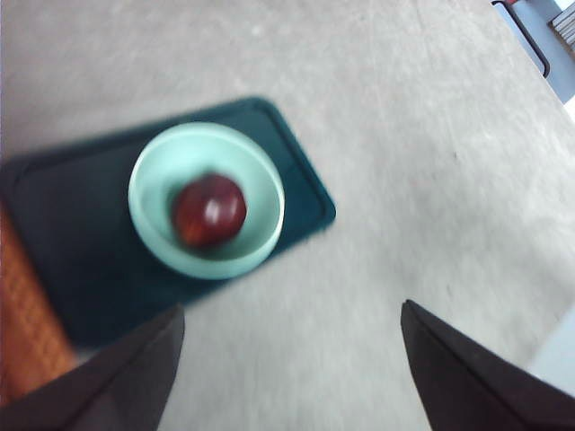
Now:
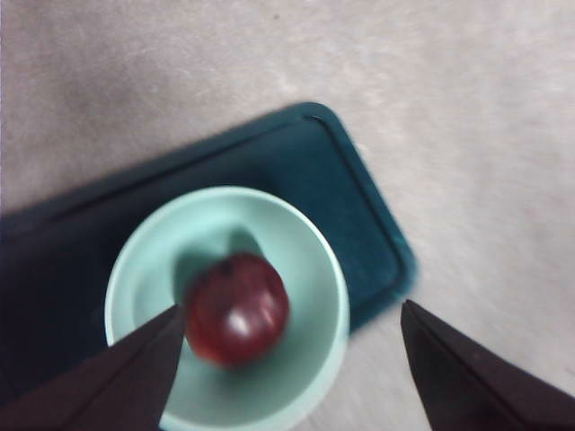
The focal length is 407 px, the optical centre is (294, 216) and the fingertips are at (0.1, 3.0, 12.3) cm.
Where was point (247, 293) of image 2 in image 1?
[219, 192]
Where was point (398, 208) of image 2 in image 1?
[321, 171]
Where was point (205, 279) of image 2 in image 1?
[190, 187]
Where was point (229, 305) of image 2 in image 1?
[210, 196]
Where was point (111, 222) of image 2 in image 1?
[120, 158]
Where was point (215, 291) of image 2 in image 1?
[198, 189]
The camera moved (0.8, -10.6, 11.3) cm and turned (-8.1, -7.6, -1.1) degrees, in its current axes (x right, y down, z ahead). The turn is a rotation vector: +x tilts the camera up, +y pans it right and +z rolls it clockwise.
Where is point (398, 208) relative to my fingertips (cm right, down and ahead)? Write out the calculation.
Match in image 1: (321, 171)
Lens distortion: small
With the camera's turn undone = (321, 171) rotated by (8.1, 7.6, 1.1) degrees = (379, 111)
Disparity in y = 111 - 208 = -97 px
Pixels from centre = 111 - 216 = -105 px
Depth = (focal length * move down - pixels from centre * move ahead) / disparity = (407 * (-10.6) - (-105) * 11.3) / (-97) = (-4314.2 - (-1186.5)) / (-97) = -3127.7 / (-97) = 32.2 cm
Right of the camera = (x - centre x) * depth / focal length = (398 - 294) * 32.2 / 407 = 8.2 cm
Down from the camera = (y - centre y) * depth / focal length = (208 - 216) * 32.2 / 407 = -0.6 cm
From the fingertips = (right, down, depth) - fingertips = (8.2, -0.6, 32.2) - (0.1, 3.0, 12.3) = (8.1, -3.6, 19.9) cm
Would closing now pinch that exact spot? no
